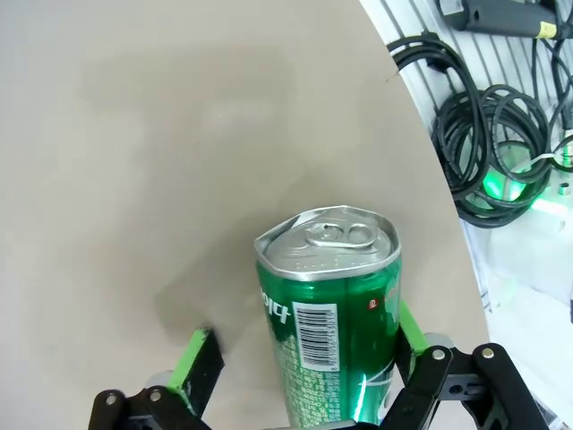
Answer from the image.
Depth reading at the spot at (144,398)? 87 mm
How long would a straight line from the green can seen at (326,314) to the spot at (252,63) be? 96 mm
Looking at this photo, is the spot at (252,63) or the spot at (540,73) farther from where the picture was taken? the spot at (540,73)
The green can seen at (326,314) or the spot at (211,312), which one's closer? the green can seen at (326,314)
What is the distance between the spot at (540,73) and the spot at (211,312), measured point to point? 448 mm
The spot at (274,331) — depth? 111 mm
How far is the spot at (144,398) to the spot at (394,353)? 92 mm
